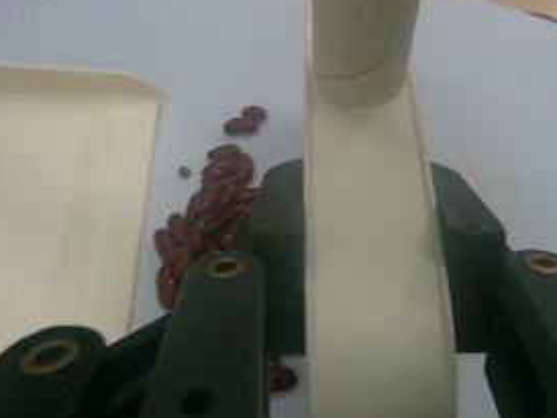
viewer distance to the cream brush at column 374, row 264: 7.9 centimeters
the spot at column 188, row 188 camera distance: 20.0 centimeters
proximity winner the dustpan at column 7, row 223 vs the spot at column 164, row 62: the dustpan at column 7, row 223
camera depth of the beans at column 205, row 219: 18.5 centimeters
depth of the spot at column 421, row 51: 24.3 centimeters
